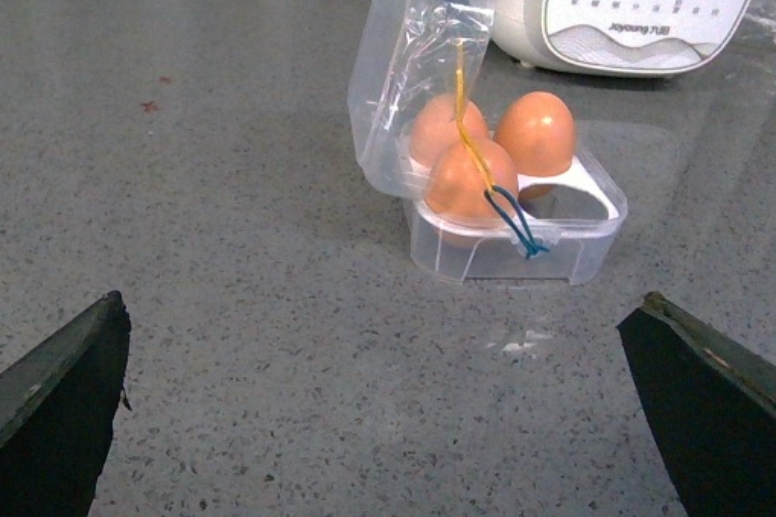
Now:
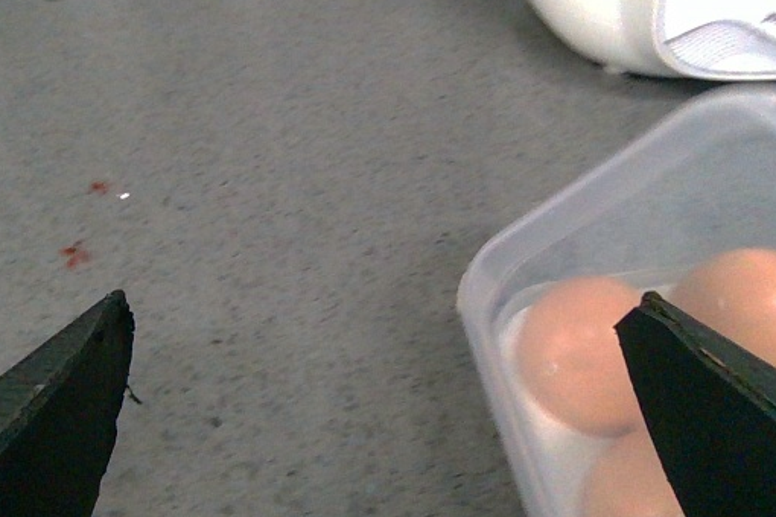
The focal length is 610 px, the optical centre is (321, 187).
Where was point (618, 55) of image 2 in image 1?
[525, 49]
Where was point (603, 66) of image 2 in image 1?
[519, 61]
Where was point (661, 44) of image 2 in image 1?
[547, 37]
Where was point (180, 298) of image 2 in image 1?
[214, 132]
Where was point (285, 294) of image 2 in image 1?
[280, 136]
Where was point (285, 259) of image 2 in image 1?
[283, 123]
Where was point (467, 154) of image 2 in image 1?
hidden
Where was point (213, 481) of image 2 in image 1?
[227, 197]
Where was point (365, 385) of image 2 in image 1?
[321, 174]
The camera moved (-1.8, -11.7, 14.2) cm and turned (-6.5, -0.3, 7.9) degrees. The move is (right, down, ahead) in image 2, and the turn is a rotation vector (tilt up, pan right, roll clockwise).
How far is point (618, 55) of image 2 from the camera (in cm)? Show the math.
Same point in image 1: (525, 49)
Lens distortion: small
Corrected for the turn = (525, 49) rotated by (6.5, 0.3, -7.9) degrees = (509, -55)
Disparity in y = -55 - 55 = -110 px
Pixels from centre = -55 - 187 = -242 px
Depth = (focal length * move down - pixels from centre * move ahead) / disparity = (610 * (-11.7) - (-242) * 14.2) / (-110) = (-7137 - (-3436.4)) / (-110) = -3700.6 / (-110) = 33.6 cm
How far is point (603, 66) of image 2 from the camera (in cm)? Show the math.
Same point in image 1: (519, 61)
Lens distortion: small
Corrected for the turn = (519, 61) rotated by (6.5, 0.3, -7.9) degrees = (504, -41)
Disparity in y = -41 - 66 = -107 px
Pixels from centre = -41 - 187 = -228 px
Depth = (focal length * move down - pixels from centre * move ahead) / disparity = (610 * (-11.7) - (-228) * 14.2) / (-107) = (-7137 - (-3237.6)) / (-107) = -3899.4 / (-107) = 36.4 cm
